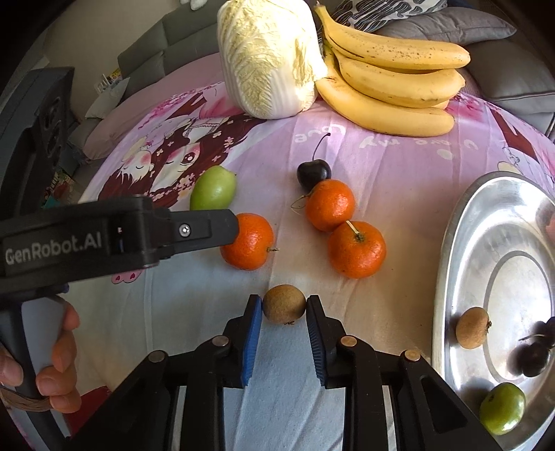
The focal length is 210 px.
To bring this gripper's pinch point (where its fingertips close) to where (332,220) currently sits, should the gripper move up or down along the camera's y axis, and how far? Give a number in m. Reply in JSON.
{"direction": "up", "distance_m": 0.052}

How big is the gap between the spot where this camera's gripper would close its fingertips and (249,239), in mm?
45

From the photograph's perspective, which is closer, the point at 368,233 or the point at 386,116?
the point at 368,233

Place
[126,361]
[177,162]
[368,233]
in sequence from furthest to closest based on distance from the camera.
[177,162] → [126,361] → [368,233]

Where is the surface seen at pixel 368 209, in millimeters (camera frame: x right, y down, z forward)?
(66, -27, 151)

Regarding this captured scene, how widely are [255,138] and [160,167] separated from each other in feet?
0.503

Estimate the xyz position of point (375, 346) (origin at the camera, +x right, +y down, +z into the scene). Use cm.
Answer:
(5.8, 6.2, 11.1)

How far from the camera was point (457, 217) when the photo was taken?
10.0cm

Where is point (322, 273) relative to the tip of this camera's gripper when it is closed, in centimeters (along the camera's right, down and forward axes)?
(2.6, -1.7, 1.3)

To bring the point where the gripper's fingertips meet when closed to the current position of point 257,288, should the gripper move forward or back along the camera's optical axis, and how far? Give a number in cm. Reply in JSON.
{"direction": "forward", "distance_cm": 2.0}

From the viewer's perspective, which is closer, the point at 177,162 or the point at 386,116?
the point at 386,116

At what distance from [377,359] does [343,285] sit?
71 mm

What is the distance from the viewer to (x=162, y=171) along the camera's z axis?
0.256 meters

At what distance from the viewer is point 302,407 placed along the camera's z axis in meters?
0.104

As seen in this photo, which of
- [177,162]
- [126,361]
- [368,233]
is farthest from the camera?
[177,162]

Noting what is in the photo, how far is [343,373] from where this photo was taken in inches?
2.61

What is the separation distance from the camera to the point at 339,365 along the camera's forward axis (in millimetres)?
70

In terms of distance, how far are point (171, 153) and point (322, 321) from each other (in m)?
0.305

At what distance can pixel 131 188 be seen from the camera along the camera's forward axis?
26.5 cm

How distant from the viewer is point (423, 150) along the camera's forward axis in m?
0.160

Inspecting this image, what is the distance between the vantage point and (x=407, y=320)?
0.112 meters

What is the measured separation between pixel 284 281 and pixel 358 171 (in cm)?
11.1

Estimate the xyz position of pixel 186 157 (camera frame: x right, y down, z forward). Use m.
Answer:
(-0.126, -0.116, 0.246)

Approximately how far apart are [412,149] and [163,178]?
298 mm

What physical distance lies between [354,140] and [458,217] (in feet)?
0.419

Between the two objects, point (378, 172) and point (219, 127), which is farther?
point (219, 127)

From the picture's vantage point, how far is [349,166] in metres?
0.173
